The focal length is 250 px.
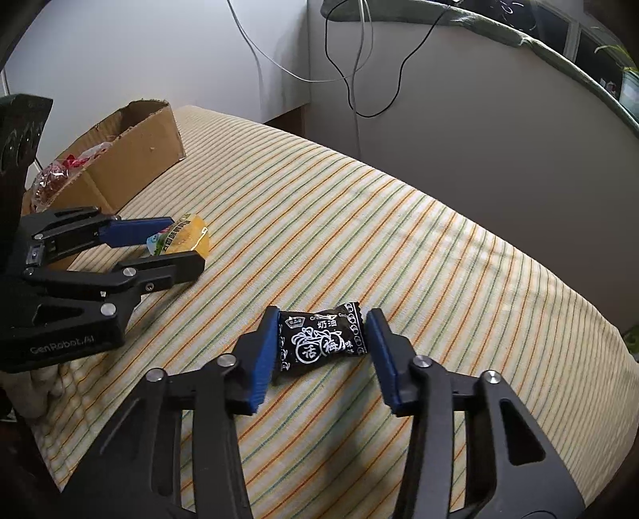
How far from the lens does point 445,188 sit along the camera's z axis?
496mm

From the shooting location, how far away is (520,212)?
39.1cm

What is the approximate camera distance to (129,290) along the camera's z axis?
8.7 centimetres

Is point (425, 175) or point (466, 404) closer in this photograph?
point (466, 404)

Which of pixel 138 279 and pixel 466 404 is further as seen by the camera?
pixel 138 279

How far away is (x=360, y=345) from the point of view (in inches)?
4.41

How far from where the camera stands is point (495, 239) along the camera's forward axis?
0.152 metres

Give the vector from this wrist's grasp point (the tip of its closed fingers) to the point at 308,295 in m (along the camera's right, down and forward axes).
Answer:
(-0.008, -0.013, 0.004)

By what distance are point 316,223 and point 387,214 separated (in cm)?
5.0

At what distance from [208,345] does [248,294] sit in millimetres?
38

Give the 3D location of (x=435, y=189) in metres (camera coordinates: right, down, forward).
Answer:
(0.266, -0.148, 0.515)

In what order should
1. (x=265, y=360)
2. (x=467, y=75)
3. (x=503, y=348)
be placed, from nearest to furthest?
(x=265, y=360)
(x=503, y=348)
(x=467, y=75)

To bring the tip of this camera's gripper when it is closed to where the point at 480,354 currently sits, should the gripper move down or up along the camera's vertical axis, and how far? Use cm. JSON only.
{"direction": "down", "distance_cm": 2.0}

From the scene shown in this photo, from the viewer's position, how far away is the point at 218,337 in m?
0.119

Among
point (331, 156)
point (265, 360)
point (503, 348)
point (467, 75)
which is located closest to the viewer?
point (265, 360)

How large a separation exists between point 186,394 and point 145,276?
6.8cm

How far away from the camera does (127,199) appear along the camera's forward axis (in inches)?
7.05

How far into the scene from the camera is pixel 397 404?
62 mm

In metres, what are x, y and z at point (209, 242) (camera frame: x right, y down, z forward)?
(-0.075, -0.007, 0.155)

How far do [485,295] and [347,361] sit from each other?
95 mm

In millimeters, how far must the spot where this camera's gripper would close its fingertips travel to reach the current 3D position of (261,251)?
57

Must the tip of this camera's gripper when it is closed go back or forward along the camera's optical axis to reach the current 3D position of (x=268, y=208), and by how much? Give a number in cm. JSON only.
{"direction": "forward", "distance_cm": 4.1}

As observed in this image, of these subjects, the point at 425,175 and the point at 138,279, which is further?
the point at 425,175

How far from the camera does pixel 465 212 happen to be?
495mm

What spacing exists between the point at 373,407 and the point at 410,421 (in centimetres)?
2.1

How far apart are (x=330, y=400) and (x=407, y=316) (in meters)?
0.060

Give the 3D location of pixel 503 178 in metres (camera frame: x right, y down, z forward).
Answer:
(0.367, -0.150, 0.381)
